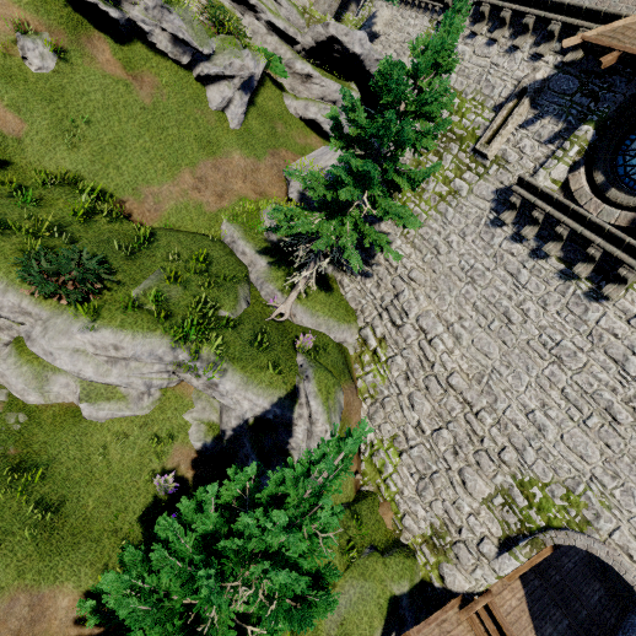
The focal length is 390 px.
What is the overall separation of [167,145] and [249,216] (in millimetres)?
4373

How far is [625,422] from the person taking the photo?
889 cm

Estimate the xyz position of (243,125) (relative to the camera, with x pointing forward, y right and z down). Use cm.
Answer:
(1896, -355, -942)

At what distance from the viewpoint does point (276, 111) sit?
21.1 metres

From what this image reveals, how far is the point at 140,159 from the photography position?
15190 millimetres

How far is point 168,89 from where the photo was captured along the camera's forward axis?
646 inches

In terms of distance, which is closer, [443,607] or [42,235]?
[443,607]

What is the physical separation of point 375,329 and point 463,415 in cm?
420

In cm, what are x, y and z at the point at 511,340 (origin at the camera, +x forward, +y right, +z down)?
(1113, 568, 63)

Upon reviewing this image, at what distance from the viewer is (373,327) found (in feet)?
46.9

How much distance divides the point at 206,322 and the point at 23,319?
14.3ft

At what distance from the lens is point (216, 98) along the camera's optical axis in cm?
1751

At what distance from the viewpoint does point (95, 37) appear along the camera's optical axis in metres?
14.7

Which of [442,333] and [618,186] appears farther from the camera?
[442,333]

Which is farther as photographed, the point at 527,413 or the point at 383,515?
the point at 383,515

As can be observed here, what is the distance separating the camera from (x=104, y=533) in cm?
964

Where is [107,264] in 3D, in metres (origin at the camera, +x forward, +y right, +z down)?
(11.07, -5.66, -1.50)

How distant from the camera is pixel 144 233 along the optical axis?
13682 millimetres

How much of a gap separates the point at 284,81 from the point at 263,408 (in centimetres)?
1965

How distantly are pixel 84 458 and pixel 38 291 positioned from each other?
421 cm

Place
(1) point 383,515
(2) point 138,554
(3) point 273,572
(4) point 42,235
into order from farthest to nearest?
(1) point 383,515 > (4) point 42,235 > (2) point 138,554 > (3) point 273,572

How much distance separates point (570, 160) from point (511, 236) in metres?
2.51

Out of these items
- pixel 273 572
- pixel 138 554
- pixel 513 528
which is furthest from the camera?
pixel 513 528
